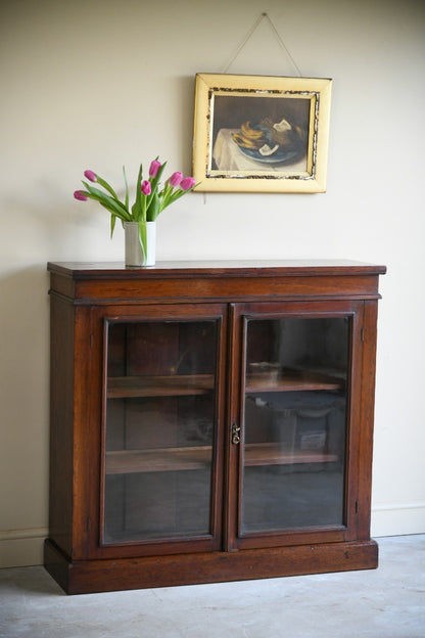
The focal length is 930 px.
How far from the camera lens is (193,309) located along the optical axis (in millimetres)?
3432

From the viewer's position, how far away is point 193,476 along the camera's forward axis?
353cm

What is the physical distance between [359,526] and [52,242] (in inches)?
65.4

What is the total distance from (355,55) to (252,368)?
142 centimetres

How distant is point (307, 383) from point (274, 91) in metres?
1.19

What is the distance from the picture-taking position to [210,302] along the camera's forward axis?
11.3ft

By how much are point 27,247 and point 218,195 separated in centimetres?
81

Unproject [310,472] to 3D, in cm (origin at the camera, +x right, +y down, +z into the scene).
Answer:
(38, 61, 366)

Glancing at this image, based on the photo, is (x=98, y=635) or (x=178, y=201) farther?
(x=178, y=201)

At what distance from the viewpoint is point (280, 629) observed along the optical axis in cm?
318

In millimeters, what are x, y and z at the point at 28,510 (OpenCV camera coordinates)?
(-737, 765, 3713)

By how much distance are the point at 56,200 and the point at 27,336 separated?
0.54 m

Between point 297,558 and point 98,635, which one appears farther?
point 297,558

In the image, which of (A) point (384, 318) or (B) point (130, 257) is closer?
(B) point (130, 257)

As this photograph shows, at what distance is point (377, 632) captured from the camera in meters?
3.18

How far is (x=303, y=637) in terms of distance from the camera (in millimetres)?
3123

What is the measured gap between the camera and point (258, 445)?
3.59 m

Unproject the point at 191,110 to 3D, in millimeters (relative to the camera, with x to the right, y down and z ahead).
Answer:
(-84, -833, 3725)

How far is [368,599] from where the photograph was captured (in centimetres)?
346

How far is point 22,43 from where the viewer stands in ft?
11.5

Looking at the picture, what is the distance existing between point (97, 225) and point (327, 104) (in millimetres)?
1071
